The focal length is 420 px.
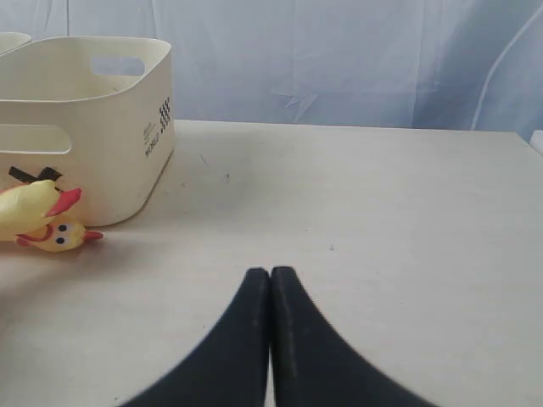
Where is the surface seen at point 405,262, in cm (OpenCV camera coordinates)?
(12.8, 7.3, 40.0)

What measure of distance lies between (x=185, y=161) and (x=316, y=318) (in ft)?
1.646

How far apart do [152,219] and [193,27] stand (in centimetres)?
42.1

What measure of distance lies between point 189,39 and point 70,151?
1.428 feet

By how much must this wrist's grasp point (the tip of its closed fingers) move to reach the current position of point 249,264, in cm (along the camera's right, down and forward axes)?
(-1.9, 4.2, 27.4)

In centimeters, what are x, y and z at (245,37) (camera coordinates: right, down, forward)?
(-4.3, -25.9, 73.2)

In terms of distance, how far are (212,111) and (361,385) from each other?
78.6 cm

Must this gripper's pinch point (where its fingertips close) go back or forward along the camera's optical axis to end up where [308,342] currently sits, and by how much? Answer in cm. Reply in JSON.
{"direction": "back", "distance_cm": 4.2}

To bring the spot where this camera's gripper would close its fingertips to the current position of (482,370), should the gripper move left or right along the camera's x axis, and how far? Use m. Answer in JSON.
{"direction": "right", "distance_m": 0.152}

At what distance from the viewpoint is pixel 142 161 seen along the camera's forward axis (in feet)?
1.453

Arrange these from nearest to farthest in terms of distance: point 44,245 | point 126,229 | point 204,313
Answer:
point 204,313, point 44,245, point 126,229

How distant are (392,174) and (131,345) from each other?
0.376 meters

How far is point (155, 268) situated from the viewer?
1.271 feet

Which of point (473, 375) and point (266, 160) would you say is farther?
point (266, 160)

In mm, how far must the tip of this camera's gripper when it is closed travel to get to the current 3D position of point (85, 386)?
234

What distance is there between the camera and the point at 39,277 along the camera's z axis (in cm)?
37.5

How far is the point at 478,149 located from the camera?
61.3 cm

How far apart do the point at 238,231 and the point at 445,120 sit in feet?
1.665

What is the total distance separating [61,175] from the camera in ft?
1.294

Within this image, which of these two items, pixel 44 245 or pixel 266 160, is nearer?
pixel 44 245

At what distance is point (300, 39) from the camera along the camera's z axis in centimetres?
72.1

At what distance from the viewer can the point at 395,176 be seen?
1.776 feet

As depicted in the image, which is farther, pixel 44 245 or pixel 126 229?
pixel 126 229

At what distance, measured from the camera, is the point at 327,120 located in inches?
31.33

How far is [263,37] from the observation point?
728 millimetres

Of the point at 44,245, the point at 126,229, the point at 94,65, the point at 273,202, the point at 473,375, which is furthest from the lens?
the point at 94,65

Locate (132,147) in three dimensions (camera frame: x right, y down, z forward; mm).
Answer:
(-137, -39, 418)
